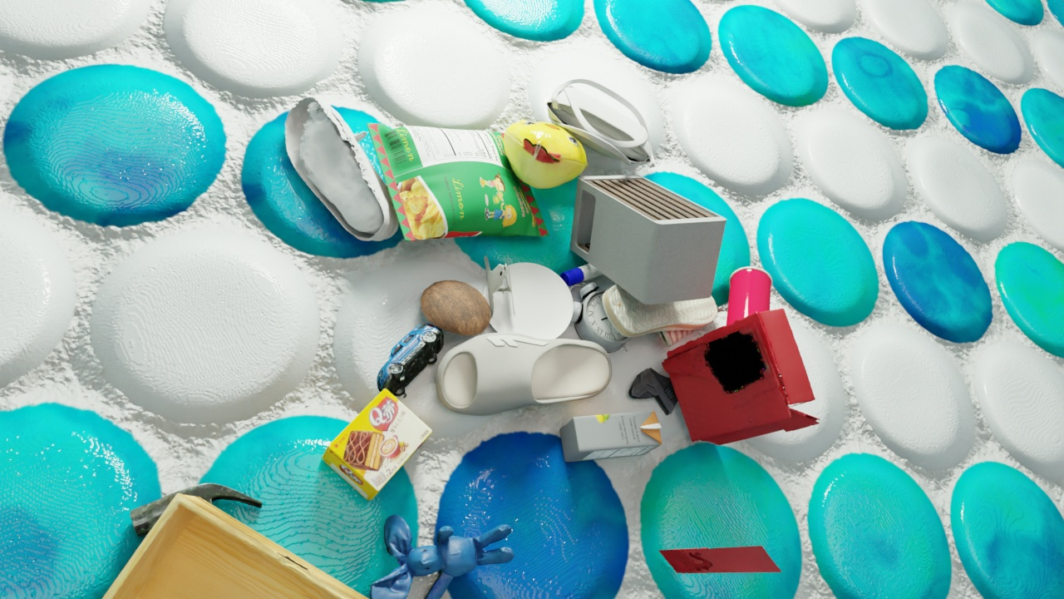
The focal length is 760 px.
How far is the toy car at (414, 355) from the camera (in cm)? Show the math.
Edge pixels: (439, 328), (380, 390)
Physical size ≈ 11.4 cm
Size in pixels = √((439 - 380)² + (390 - 328)²) = 86 px
Depth = focal length × physical size / size in pixels = 760 × 11.4 / 86 = 100.7 cm
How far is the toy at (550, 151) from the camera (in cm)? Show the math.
Edge pixels: (504, 153), (586, 154)
Physical size ≈ 12.7 cm
Size in pixels = √((586 - 504)² + (154 - 153)²) = 82 px
Depth = focal length × physical size / size in pixels = 760 × 12.7 / 82 = 117.7 cm
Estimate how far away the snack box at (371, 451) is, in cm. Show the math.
Edge pixels: (408, 407), (343, 479)
Physical size ≈ 12.0 cm
Size in pixels = √((408 - 343)² + (479 - 407)²) = 97 px
Depth = focal length × physical size / size in pixels = 760 × 12.0 / 97 = 94.0 cm
